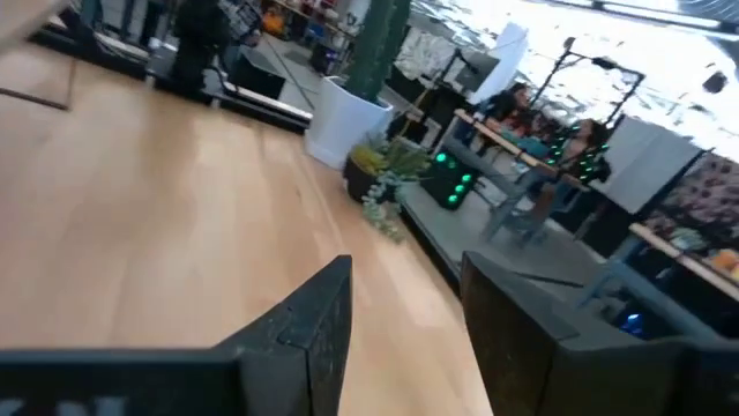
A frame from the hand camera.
Seen from the camera, the spiky plant at (387, 173) lies at a depth of 60 centimetres.
The depth of the cactus at (374, 53) is 61 centimetres.
Between point (89, 325) and point (64, 73), the one more in the foreground is point (89, 325).
Relative to the camera, point (400, 332) sits at a depth of 39 centimetres.
The actual distance between the cactus at (374, 53) and the spiky plant at (387, 173) is close to 20 centimetres.
